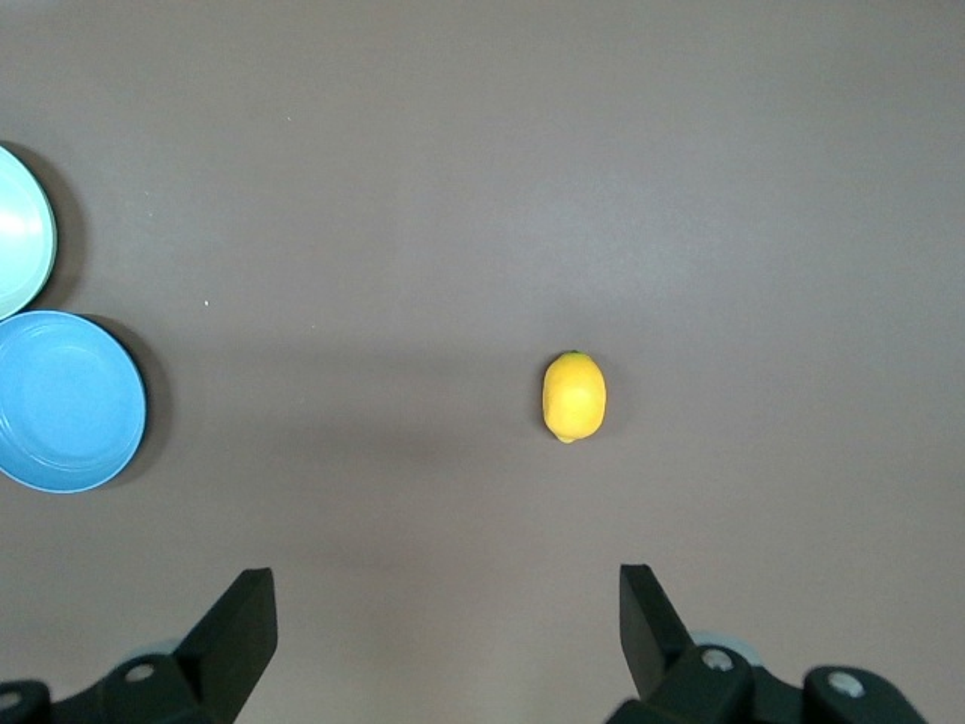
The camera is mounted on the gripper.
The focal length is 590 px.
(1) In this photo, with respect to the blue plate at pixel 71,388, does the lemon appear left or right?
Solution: right
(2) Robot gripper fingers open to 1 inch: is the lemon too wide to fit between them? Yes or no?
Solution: yes
